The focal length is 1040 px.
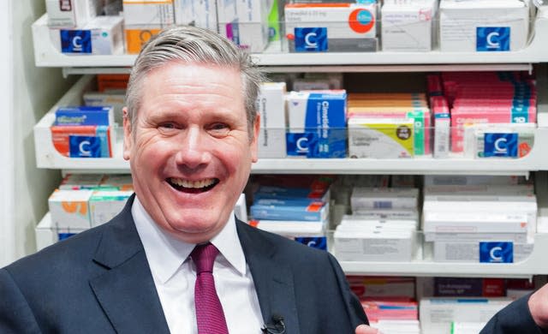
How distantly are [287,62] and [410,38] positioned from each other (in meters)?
0.38

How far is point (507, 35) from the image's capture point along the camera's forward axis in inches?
123

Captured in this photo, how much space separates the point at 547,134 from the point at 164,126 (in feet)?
5.10

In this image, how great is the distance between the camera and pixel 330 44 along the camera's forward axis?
322 centimetres

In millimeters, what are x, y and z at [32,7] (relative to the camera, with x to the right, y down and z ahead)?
(-794, -526, 3420)

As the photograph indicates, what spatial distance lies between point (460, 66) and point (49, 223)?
143cm

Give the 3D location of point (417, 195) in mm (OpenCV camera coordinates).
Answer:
(473, 95, 3424)

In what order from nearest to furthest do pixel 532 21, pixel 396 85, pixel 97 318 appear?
pixel 97 318 < pixel 532 21 < pixel 396 85

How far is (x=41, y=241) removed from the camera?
3.43 meters

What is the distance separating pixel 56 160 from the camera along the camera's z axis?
338 centimetres

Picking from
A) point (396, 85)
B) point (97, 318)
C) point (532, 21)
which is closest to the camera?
point (97, 318)

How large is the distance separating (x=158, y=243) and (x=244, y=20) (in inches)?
50.4

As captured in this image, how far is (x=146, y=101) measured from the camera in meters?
2.02

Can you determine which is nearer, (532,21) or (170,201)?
(170,201)

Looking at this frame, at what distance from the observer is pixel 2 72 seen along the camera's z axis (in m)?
3.29

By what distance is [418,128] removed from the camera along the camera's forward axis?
10.5 ft

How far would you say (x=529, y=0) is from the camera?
3.16 m

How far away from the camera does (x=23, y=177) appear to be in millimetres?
3451

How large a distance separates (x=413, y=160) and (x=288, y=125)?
41 cm

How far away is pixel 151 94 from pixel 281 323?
1.75 feet

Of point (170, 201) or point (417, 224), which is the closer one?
point (170, 201)

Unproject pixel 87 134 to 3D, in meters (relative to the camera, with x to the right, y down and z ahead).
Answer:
(-0.60, -0.11, 3.34)

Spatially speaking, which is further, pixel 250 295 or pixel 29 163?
pixel 29 163
